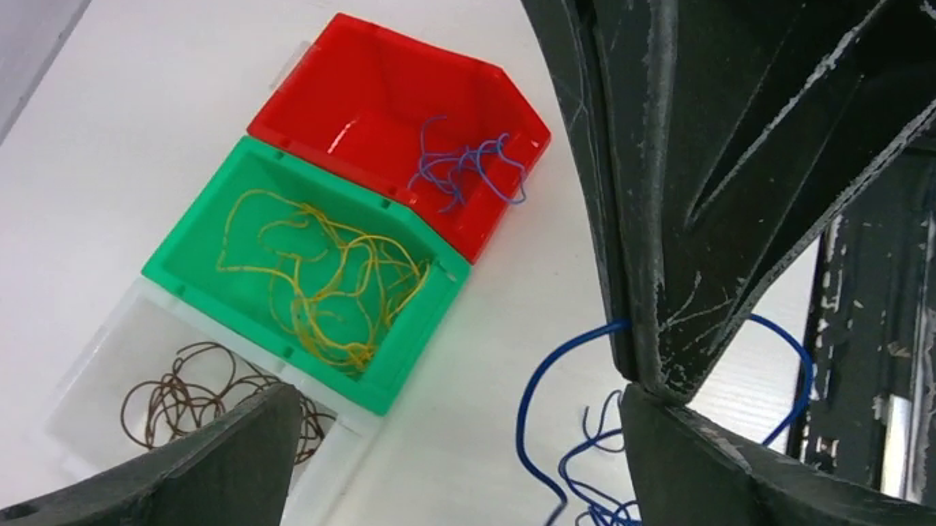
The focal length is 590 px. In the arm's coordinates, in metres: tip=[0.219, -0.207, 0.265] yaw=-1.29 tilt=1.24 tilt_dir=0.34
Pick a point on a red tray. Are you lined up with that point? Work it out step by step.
Red tray: pixel (371, 83)
Going straight down, the gripper lands at: (526, 480)
Offset right in the image ≈ -0.112 m
Offset up in the image ≈ 0.314 m
Image right, in the arm's axes = (cos(yaw), sin(yaw)) = (cos(-1.29), sin(-1.29)) = (0.277, -0.961)
Image up, in the arm's axes = (-sin(yaw), cos(yaw)) = (0.961, 0.277)
Move = offset right × image right + offset up × image up = -0.112 × (0.277, -0.961) + 0.314 × (0.961, 0.277) = (0.271, 0.195) m
Goal = tip + move = (0.219, -0.207) + (0.271, 0.195) = (0.490, -0.012) m
Length of the move = √(0.271² + 0.195²) = 0.334 m
Lined up (within 0.02 m)? 0.334 ≥ 0.02, so no
